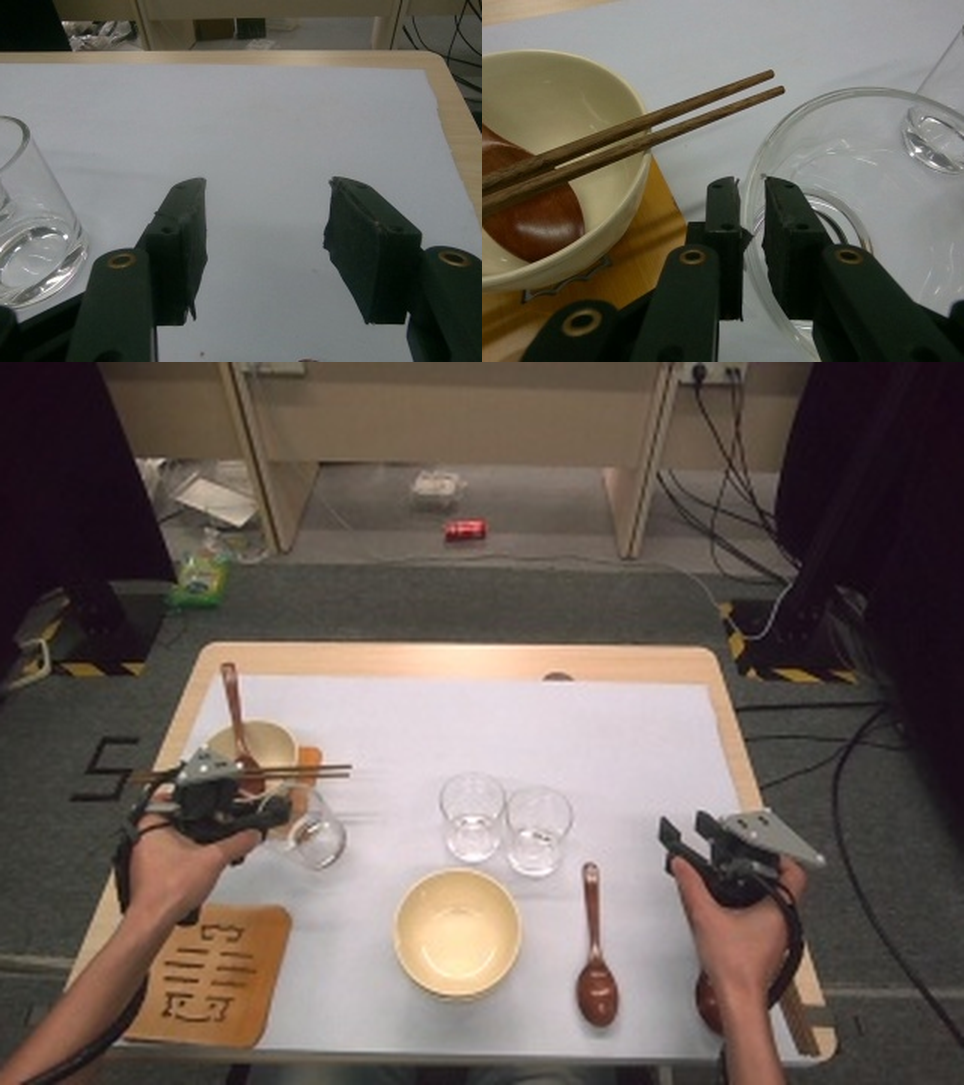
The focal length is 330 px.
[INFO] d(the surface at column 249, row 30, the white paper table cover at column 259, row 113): 2.139 m.
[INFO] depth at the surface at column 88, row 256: 0.204 m.
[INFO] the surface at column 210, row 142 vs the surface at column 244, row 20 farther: The surface at column 244, row 20.
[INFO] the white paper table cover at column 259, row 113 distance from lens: 0.305 m.
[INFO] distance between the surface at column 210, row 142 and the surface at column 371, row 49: 2.007 m.
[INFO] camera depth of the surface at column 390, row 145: 0.257 m.
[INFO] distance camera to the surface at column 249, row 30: 2.219 m.
